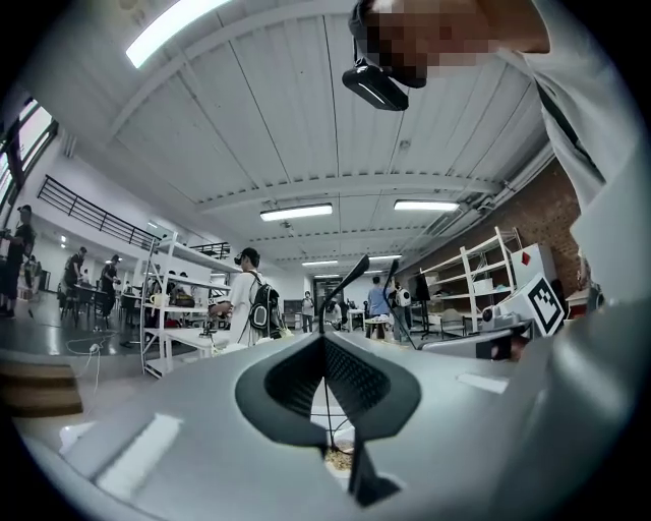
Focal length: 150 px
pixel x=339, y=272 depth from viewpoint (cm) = 500
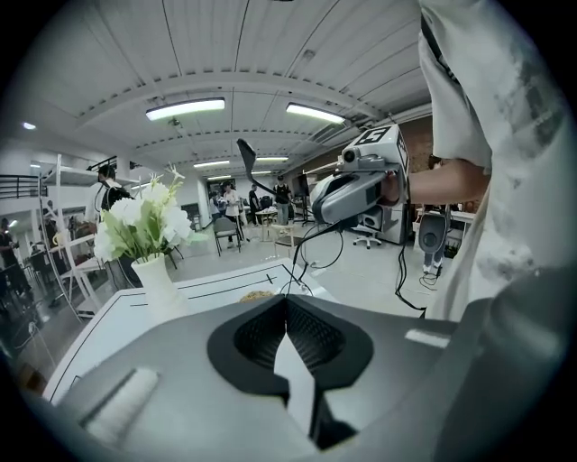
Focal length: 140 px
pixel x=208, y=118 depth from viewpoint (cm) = 221
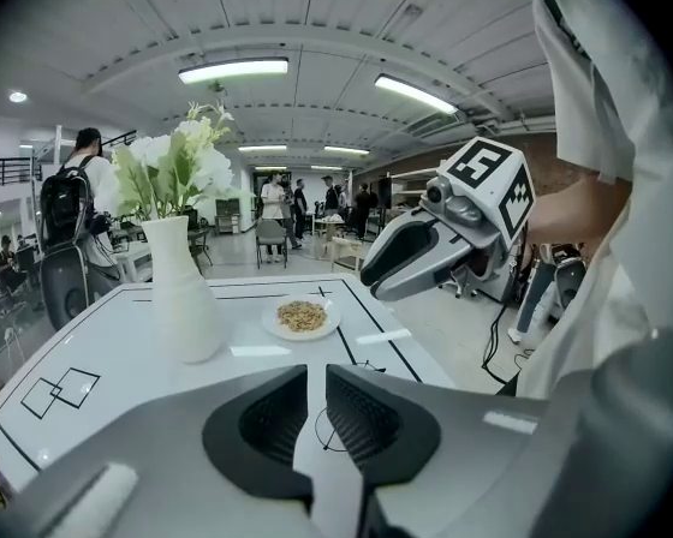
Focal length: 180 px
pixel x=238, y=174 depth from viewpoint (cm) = 444
